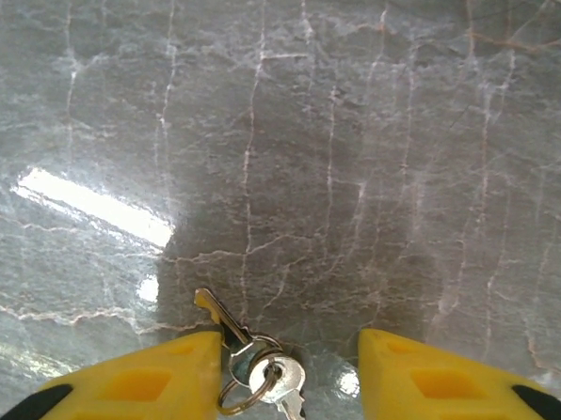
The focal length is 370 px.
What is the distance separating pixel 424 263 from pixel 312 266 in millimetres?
27

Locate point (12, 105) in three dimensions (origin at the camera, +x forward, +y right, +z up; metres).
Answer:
(0.081, -0.058, 0.023)

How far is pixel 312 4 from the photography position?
0.074m

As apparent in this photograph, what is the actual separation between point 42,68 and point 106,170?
0.97 inches

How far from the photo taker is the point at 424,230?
0.279 feet

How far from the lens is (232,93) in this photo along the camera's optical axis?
79mm

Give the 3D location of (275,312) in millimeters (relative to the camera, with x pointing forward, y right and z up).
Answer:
(91, -1, -25)

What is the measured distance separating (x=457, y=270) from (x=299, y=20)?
2.65 inches

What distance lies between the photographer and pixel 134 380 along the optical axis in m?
0.073

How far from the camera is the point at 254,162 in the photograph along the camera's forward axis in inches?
3.24

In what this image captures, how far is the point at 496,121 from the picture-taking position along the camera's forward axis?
0.258 ft

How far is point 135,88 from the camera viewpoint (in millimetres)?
79

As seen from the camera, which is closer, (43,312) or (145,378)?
(145,378)

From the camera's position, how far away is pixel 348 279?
8.8 cm

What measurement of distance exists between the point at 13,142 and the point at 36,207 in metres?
0.015

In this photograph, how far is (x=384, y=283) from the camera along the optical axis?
0.290ft

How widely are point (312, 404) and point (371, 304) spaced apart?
0.106 ft

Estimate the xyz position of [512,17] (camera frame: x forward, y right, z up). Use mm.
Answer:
(74, 48, 40)
